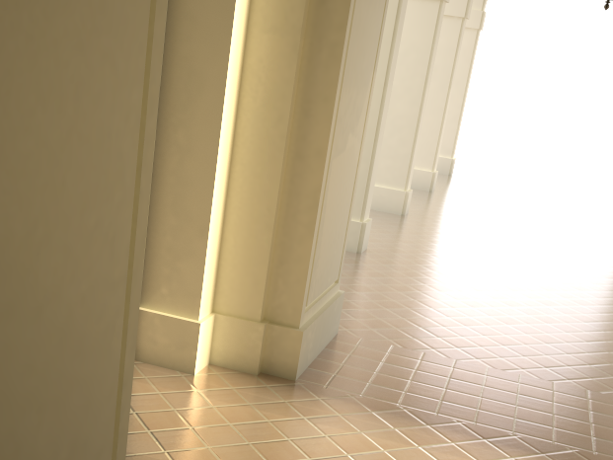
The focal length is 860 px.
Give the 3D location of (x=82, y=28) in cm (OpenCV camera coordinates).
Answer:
(-72, -64, 289)

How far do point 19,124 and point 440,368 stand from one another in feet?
18.8

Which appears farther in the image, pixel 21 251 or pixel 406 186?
pixel 406 186

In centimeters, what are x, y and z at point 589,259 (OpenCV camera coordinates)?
(457, 49, 1421)

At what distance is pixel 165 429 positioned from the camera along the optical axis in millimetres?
5614

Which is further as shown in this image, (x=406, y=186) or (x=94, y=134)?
(x=406, y=186)

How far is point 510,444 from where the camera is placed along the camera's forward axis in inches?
247

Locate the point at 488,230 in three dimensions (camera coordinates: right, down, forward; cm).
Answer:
(318, 3, 1546)

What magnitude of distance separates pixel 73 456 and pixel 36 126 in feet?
4.46

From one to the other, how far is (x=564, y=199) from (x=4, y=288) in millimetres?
20196

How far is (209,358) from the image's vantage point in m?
6.94

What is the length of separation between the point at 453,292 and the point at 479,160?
727 inches

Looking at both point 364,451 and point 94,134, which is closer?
point 94,134

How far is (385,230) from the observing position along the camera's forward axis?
45.8ft

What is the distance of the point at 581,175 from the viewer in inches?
1132

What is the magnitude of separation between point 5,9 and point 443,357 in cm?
622

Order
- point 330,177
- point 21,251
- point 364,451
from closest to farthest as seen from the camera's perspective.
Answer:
point 21,251, point 364,451, point 330,177

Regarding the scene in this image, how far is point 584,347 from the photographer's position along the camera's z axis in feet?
29.8

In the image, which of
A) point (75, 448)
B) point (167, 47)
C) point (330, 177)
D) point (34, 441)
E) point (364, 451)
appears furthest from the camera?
point (330, 177)

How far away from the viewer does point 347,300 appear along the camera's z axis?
9.50 m

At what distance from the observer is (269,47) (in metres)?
6.48

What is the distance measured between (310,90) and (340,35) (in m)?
0.43

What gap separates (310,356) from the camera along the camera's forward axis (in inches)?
286
